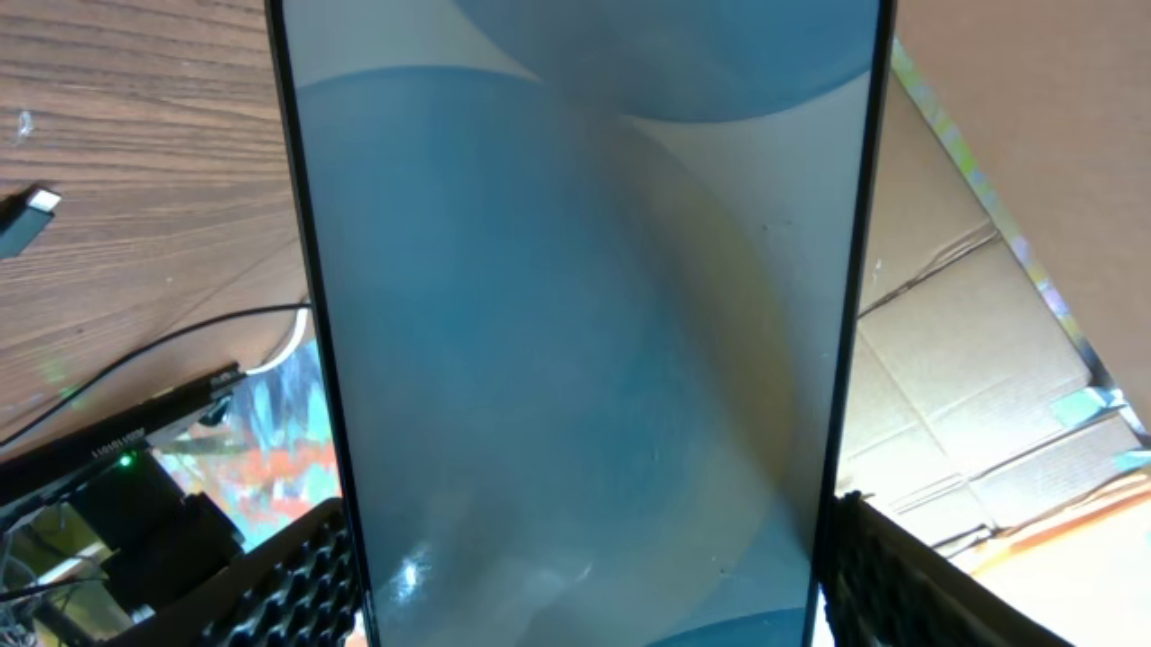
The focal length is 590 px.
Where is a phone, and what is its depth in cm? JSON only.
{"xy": [585, 164], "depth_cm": 7.1}
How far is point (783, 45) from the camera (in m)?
0.066
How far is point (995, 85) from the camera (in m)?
0.571
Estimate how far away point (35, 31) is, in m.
0.151
